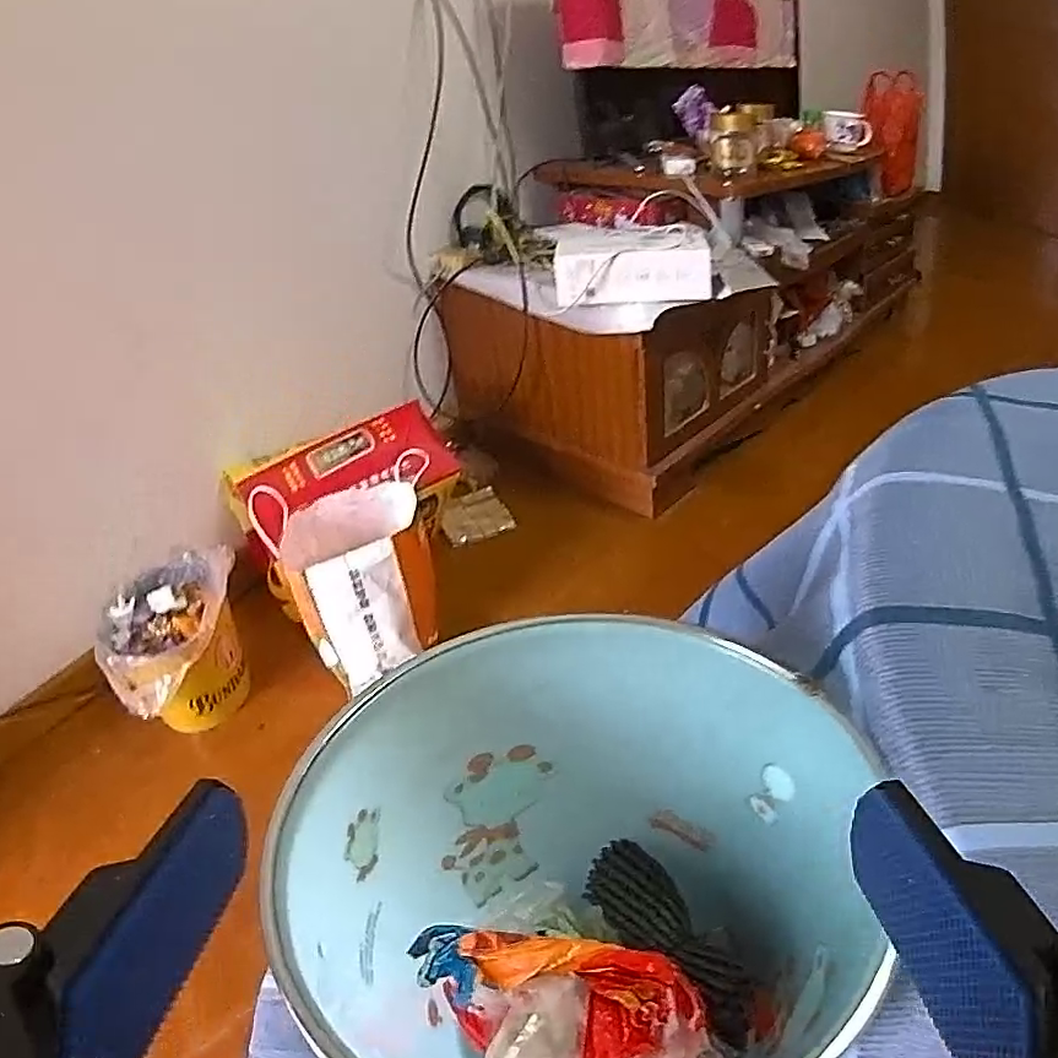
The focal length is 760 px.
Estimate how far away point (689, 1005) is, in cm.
29.4
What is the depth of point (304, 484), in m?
1.11
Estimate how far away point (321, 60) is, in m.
1.00
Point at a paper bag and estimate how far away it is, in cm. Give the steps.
Pixel: (346, 549)
Edges: (297, 603), (428, 576)
Apparent size = √((428 − 297)² + (603 − 576)²) = 134 px
Actual size ≈ 18.7 cm
Distance = focal length × actual size / apparent size = 760 × 18.7 / 134 = 106.1 cm
